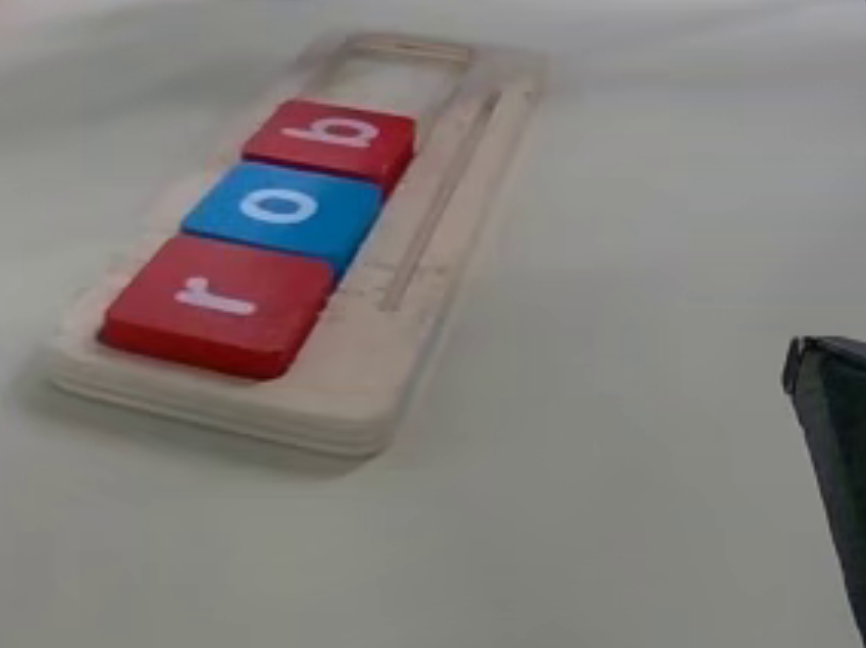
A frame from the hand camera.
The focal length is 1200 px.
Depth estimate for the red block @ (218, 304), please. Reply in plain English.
From the lens, the red block @ (218, 304) is about 20.9 centimetres away.
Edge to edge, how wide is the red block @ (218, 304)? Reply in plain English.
The red block @ (218, 304) is roughly 3.4 centimetres across.
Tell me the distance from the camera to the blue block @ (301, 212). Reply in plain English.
The blue block @ (301, 212) appears at a camera distance of 23.7 centimetres.
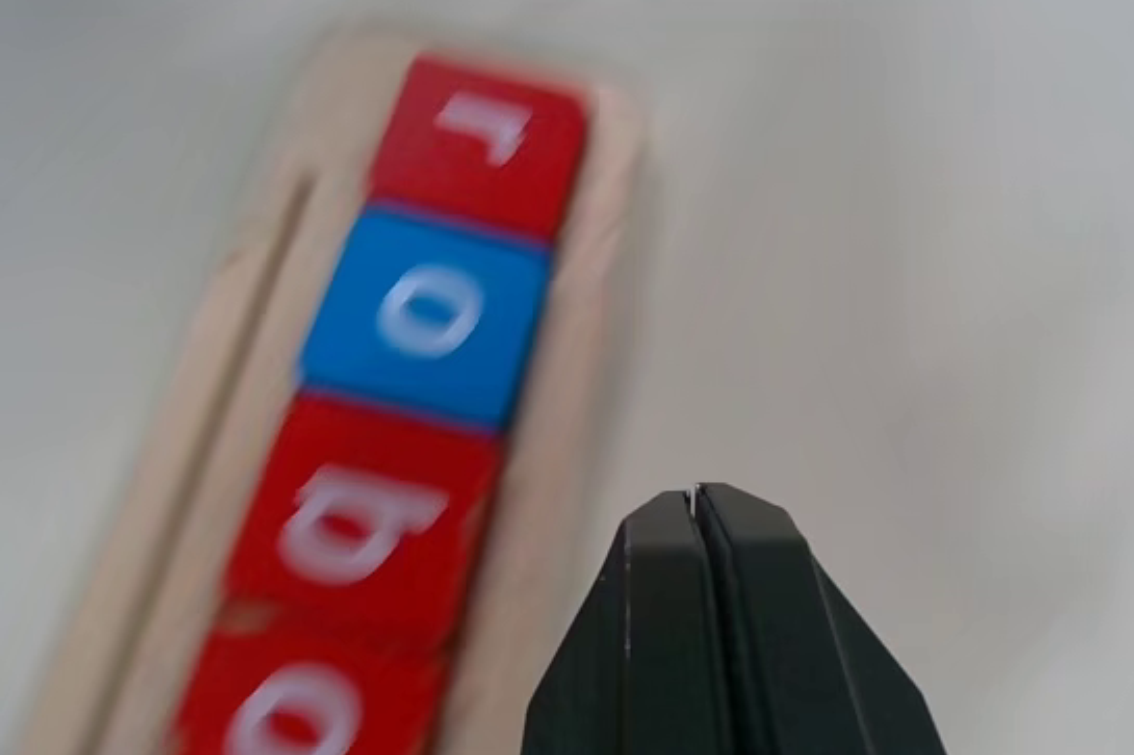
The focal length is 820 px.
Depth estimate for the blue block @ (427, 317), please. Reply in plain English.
From the lens, the blue block @ (427, 317) is about 12.7 centimetres away.
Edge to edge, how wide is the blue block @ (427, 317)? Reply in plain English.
The blue block @ (427, 317) is roughly 3.2 centimetres across.
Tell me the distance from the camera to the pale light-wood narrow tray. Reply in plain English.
The pale light-wood narrow tray appears at a camera distance of 11.6 centimetres.
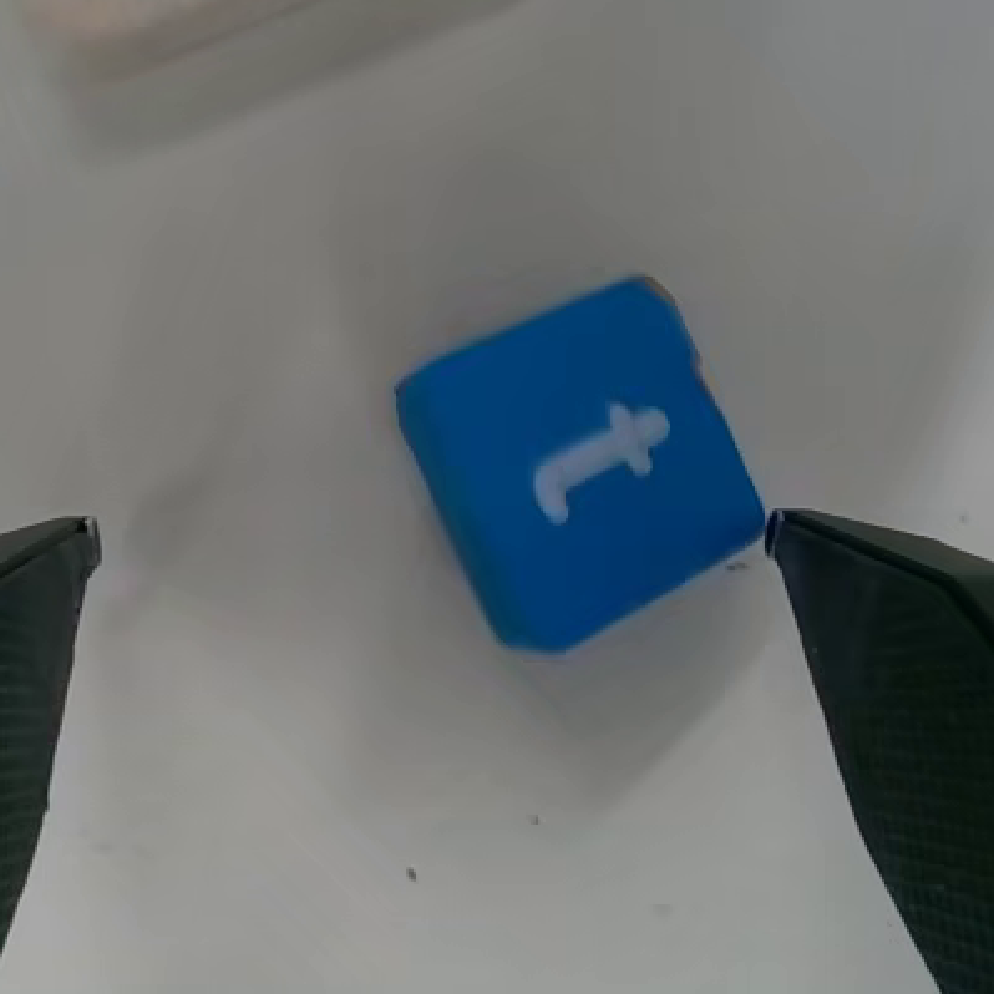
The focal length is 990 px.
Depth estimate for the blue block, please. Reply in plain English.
From the lens, the blue block is about 11.2 centimetres away.
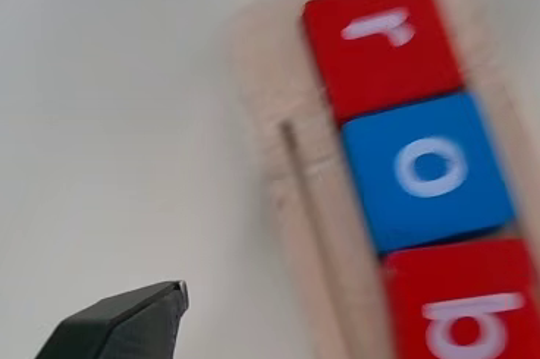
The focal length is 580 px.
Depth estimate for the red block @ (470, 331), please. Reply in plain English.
From the lens, the red block @ (470, 331) is about 10.7 centimetres away.
